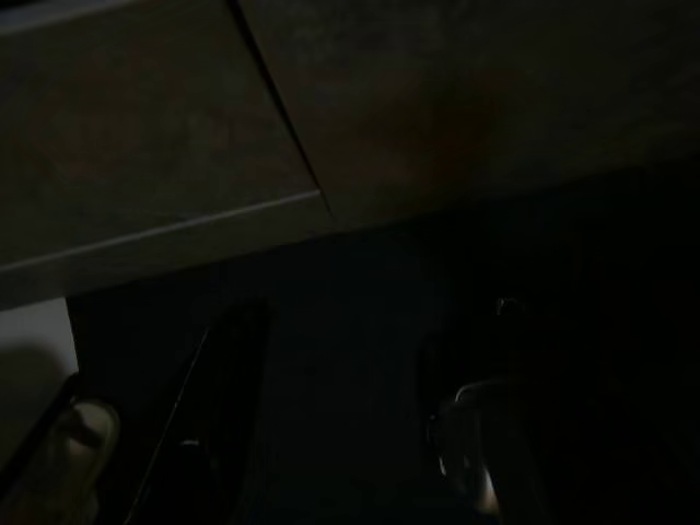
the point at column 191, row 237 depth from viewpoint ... 57.2 cm
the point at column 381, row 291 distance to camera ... 67.9 cm
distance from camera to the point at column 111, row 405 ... 68.1 cm
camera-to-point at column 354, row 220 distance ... 60.6 cm
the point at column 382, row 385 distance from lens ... 66.9 cm
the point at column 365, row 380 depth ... 67.1 cm
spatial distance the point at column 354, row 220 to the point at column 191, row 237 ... 21.3 cm
